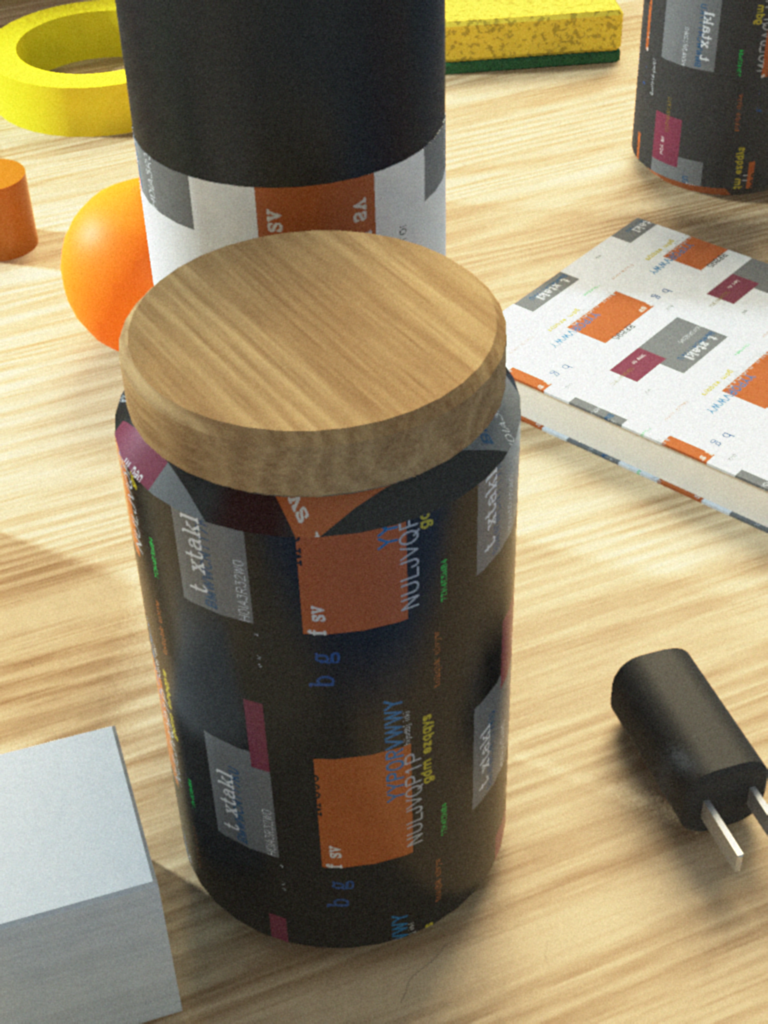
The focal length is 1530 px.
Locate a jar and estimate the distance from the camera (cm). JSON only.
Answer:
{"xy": [327, 574], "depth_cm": 28.3}

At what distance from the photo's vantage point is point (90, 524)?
48.9cm

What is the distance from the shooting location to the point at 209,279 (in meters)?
0.310

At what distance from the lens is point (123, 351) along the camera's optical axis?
29.2 centimetres

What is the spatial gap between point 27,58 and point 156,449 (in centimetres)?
52.1

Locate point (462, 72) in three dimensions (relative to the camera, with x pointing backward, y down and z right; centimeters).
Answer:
(-74.7, -21.4, 3.8)

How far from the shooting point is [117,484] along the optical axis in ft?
1.657

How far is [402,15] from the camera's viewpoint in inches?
13.03

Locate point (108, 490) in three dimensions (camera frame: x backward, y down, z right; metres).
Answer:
(-0.503, -0.007, -0.090)

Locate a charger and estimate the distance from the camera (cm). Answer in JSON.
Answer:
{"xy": [691, 745], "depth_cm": 38.2}

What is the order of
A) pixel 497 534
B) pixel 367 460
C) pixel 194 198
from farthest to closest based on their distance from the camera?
pixel 194 198
pixel 497 534
pixel 367 460

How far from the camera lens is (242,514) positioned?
28.0cm

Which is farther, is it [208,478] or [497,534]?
[497,534]

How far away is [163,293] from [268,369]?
1.41 inches

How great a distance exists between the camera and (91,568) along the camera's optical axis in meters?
0.473

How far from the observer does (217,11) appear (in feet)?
1.054

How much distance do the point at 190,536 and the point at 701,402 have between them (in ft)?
0.859

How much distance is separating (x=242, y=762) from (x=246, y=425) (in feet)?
0.282

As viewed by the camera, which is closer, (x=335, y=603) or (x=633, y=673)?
(x=335, y=603)
